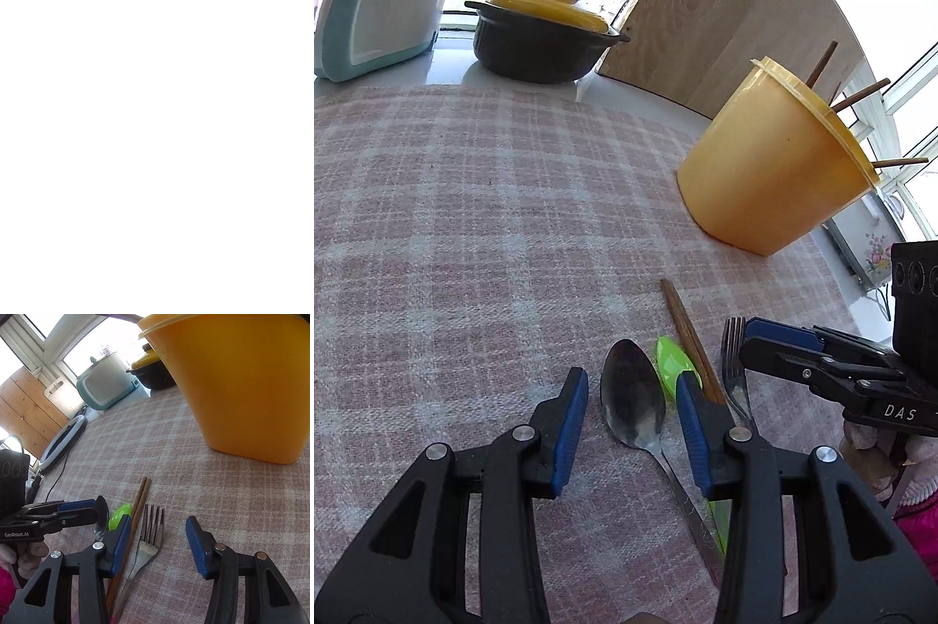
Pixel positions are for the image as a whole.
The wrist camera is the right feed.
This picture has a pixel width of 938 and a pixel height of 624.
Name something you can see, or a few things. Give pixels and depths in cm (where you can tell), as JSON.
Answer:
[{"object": "checked cloth", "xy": [436, 239], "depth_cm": 11.9}, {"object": "black pot", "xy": [542, 43]}, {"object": "metal spoon", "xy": [634, 393], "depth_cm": 13.1}, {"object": "teal-and-white appliance", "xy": [373, 34]}, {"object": "green plastic spoon", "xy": [671, 363], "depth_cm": 15.0}, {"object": "yellow holder", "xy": [767, 163], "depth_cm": 16.5}]

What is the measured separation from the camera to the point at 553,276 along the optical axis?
0.14 metres

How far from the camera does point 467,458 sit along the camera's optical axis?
0.228 feet

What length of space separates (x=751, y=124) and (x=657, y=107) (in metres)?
0.25

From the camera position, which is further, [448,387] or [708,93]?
[708,93]

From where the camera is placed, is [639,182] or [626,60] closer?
[639,182]

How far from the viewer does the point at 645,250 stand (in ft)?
0.61

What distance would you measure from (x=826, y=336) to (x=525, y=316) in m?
0.19

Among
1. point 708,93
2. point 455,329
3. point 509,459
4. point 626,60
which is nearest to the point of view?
point 509,459

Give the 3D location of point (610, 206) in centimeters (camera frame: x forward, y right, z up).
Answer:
(18.9, -1.1, 7.0)

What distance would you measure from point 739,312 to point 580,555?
0.609ft

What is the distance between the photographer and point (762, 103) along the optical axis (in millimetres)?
148

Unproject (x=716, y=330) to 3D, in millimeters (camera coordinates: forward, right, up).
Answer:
(187, 59, -13)

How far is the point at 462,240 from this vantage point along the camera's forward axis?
12.7 cm

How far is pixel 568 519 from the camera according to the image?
9.7cm

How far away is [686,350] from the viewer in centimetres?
16.6

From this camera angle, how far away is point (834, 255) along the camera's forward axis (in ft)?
1.52

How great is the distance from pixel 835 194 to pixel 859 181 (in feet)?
0.08
